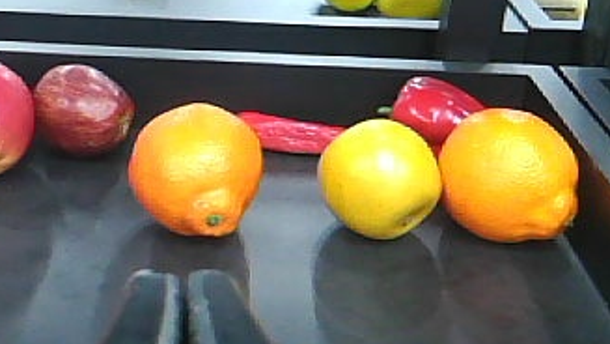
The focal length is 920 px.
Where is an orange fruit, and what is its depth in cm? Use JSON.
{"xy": [194, 169], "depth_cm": 59.4}
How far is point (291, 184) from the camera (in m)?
0.70
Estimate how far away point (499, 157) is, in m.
0.62
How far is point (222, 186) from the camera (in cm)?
59.4
